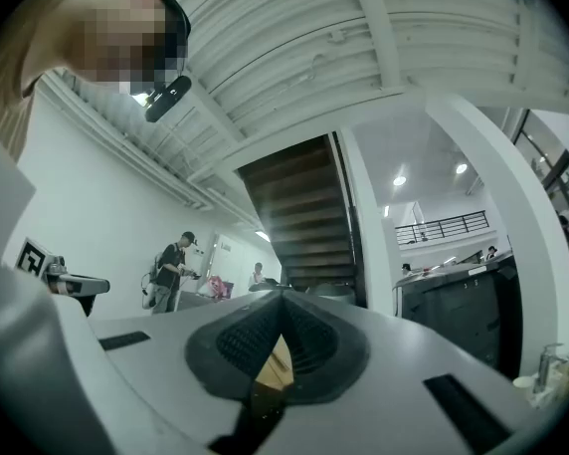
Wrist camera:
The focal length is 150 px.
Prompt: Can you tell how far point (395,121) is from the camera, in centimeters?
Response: 252.4 centimeters

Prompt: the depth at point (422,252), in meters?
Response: 5.003 meters

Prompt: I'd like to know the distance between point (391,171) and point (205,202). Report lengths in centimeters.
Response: 557.8 centimeters

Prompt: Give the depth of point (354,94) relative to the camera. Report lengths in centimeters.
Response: 101.7 centimeters

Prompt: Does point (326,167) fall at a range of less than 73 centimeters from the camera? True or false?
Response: false

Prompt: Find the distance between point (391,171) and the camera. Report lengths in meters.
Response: 4.317 meters

